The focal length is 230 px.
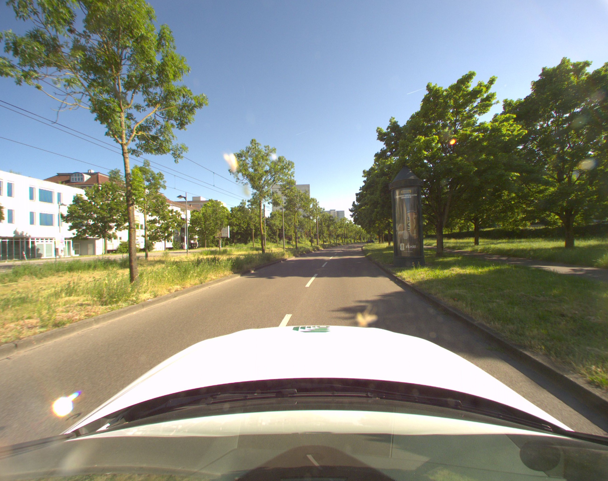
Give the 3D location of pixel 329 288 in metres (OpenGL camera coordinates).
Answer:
(0.71, -1.58, -7.42)

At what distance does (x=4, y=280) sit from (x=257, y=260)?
10.0 metres

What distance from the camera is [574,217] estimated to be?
16.6 m

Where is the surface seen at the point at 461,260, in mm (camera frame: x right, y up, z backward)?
(7780, -1087, -11522)

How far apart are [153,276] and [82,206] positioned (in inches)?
1222

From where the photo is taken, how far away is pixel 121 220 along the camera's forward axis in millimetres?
29935

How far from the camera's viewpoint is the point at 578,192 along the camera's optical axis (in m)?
15.1

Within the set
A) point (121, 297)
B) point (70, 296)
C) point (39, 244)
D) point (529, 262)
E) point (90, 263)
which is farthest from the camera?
point (39, 244)

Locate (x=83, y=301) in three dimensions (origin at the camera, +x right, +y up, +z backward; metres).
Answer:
(-4.98, -1.36, -5.05)

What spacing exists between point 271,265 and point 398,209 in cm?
807

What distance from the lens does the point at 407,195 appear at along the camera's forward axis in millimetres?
11391

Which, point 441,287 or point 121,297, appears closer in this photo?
point 121,297

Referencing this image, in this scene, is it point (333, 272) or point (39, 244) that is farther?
point (39, 244)

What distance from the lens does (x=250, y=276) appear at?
10029mm

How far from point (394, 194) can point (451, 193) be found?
17.9 ft

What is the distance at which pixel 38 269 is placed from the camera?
10.4 m

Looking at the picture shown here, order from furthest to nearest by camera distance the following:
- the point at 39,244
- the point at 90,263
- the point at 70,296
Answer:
the point at 39,244 > the point at 90,263 > the point at 70,296

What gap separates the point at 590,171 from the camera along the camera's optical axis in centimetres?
1269

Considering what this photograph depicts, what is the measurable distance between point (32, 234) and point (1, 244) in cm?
298

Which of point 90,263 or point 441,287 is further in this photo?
point 90,263

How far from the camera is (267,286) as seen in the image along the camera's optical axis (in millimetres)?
7722

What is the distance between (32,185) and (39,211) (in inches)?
137

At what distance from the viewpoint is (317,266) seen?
1368 centimetres
